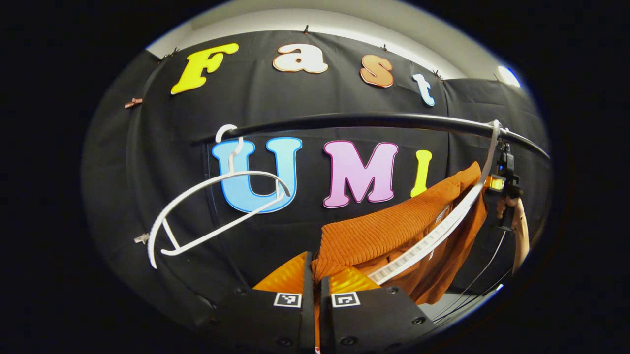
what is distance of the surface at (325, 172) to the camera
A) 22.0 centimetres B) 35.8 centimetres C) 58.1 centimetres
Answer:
C
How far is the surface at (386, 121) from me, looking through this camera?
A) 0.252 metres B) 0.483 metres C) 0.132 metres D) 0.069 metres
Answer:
C
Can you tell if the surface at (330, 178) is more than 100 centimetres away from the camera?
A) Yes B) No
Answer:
B
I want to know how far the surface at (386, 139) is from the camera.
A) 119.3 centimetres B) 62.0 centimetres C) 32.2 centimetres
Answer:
B
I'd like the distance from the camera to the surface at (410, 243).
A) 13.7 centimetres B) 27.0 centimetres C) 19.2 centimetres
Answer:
A
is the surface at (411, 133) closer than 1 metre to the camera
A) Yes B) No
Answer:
A
